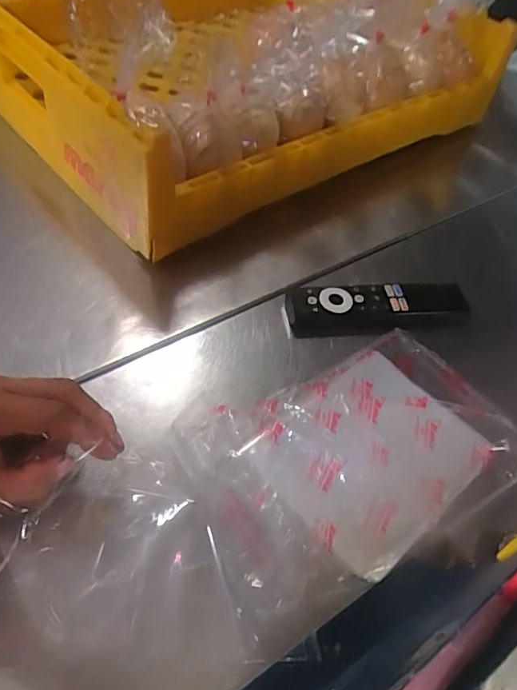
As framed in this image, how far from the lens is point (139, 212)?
436 millimetres

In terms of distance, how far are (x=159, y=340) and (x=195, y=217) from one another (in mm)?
129

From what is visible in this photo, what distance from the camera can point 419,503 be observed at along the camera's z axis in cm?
33.5

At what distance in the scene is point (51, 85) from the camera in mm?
459

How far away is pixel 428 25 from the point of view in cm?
63.2

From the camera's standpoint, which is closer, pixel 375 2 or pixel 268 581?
pixel 268 581

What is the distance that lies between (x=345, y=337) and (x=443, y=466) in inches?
5.52

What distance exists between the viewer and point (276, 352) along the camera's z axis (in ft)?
1.412

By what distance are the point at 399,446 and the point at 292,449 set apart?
0.089 metres

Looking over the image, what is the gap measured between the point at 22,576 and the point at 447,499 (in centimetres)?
28.6

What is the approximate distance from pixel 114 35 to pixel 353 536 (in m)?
0.413

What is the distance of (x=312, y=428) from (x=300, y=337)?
0.125 meters

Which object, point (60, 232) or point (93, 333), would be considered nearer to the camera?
point (93, 333)

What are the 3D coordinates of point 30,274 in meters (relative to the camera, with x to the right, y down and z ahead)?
(-0.212, -0.064, 0.458)

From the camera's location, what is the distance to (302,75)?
0.484 meters

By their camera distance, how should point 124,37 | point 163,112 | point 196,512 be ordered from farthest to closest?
point 163,112 → point 124,37 → point 196,512

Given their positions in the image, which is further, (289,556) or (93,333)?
(93,333)

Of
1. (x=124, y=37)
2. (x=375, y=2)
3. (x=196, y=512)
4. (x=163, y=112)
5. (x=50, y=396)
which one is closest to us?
(x=50, y=396)

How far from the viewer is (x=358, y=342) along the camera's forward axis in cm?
44.0

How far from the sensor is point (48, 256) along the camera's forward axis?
48.2 centimetres

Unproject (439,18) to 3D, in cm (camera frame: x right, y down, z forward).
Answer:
(20.9, -37.7, 62.8)

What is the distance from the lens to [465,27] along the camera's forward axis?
66.3 centimetres

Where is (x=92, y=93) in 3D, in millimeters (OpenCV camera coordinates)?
(-137, -204, 420)
